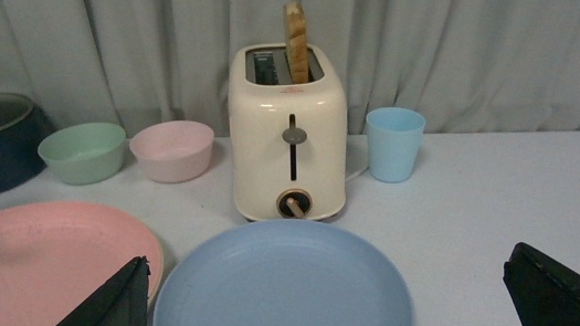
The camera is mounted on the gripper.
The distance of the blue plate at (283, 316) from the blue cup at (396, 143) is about 0.273 meters.
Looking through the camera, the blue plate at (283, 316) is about 0.408 meters away.
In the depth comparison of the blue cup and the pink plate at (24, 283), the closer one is the pink plate.
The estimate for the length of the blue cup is 0.106 meters.
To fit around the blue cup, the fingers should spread 0.068 meters.
